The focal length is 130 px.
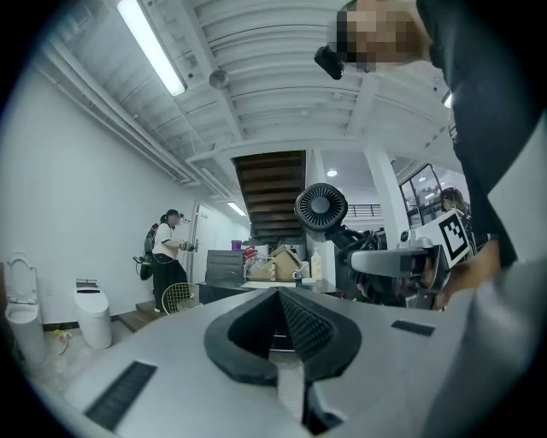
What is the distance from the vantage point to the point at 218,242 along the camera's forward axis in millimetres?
3753

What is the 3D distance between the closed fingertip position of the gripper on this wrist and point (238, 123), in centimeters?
206.5

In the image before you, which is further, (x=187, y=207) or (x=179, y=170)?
(x=187, y=207)

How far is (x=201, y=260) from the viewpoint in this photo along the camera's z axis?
2909 millimetres

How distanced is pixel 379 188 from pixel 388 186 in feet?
0.616

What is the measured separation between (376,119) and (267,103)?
64.00 inches

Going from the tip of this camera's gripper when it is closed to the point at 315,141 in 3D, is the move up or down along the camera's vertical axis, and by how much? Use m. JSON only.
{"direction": "up", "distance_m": 1.212}

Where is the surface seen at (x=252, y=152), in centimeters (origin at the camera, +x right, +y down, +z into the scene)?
(-39.0, -108.4, 193.9)

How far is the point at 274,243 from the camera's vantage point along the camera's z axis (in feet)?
11.123

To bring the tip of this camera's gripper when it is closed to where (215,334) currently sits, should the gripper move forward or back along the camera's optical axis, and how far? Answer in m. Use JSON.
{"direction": "back", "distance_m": 0.057}

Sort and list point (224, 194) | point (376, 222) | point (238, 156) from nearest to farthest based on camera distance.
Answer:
point (238, 156)
point (224, 194)
point (376, 222)

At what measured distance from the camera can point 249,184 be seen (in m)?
2.622

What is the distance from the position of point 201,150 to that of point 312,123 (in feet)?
6.526

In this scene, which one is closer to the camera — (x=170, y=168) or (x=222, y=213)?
(x=170, y=168)

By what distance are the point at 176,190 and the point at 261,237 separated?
2.393 m

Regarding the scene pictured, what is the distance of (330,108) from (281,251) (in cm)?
211.9

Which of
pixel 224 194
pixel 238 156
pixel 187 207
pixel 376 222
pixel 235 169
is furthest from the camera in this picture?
pixel 376 222

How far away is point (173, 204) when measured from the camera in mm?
2241

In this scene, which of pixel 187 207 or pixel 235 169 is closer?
pixel 235 169

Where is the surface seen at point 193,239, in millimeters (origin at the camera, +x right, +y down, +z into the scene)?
(-1962, 467, 2729)

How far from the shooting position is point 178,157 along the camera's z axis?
2.036 m

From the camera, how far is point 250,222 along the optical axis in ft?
10.797

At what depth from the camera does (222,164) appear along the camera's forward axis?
218.3cm

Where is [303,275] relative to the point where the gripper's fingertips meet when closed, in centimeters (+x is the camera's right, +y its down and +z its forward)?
(26.5, 50.6, 111.0)

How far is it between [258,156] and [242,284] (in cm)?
208.1

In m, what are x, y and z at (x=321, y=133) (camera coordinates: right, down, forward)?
(0.685, -1.299, 1.690)

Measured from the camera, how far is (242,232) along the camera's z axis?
5369 millimetres
